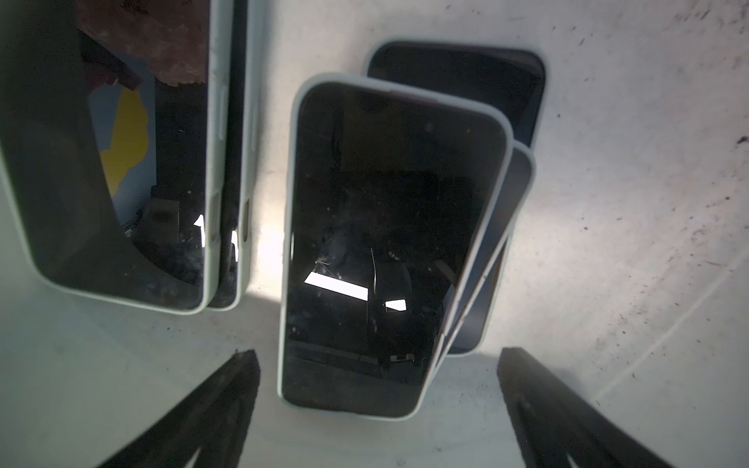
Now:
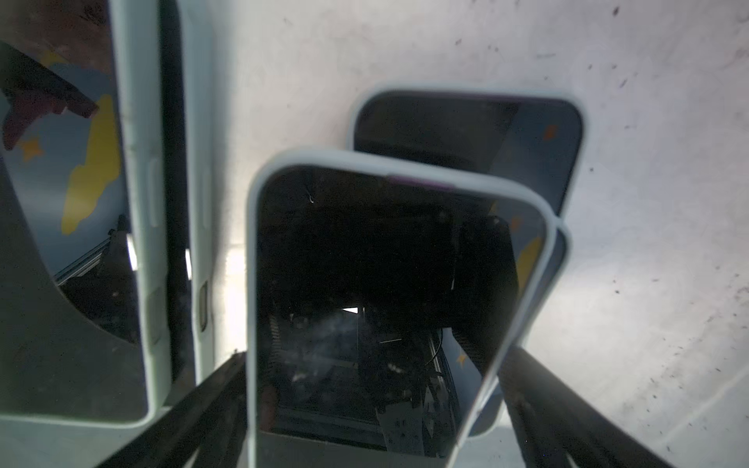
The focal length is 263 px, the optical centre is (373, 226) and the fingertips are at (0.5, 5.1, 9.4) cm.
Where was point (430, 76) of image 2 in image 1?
[426, 32]
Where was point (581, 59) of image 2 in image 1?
[546, 21]
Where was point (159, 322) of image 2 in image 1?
[215, 224]
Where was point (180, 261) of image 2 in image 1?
[233, 176]
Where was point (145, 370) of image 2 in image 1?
[204, 261]
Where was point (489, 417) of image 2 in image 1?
[473, 340]
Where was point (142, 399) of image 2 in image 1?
[198, 289]
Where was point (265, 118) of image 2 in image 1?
[299, 66]
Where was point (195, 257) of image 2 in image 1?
[244, 173]
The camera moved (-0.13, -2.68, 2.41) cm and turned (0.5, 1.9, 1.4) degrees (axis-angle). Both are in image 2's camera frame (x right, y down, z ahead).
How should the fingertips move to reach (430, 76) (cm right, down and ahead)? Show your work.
In image 1: (426, 32)
Lens distortion: small, but non-square pixels can throw off triangulation
Depth ~ 7.7 cm
Right of the camera ~ 1.7 cm
Down from the camera ~ -4.1 cm
From the fingertips = (right, down, depth) - fingertips = (1.7, -4.1, 7.7) - (0.5, 5.1, 9.4) = (1.2, -9.2, -1.7) cm
Is that point where the fingertips would close? no
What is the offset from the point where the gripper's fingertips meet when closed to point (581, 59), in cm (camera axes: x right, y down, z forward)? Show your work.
In image 1: (546, 21)
Lens distortion: small
With the camera's turn undone = (546, 21) rotated by (-0.5, -1.9, -1.4) degrees = (528, 25)
Shift in x = 528 - 581 = -53 px
Pixels from centre = 528 - 373 = 155 px
Depth = (focal length * move right - pixels from centre * move ahead) / shift = (263 * (-0.13) - 155 * 2.41) / (-53) = (-34.19 - 373.55) / (-53) = -407.74 / (-53) = 7.7 cm
Right of the camera ~ 6.1 cm
Down from the camera ~ -4.6 cm
From the fingertips = (right, down, depth) - fingertips = (6.1, -4.6, 7.7) - (0.5, 5.1, 9.4) = (5.6, -9.7, -1.7) cm
Is that point where the fingertips would close? no
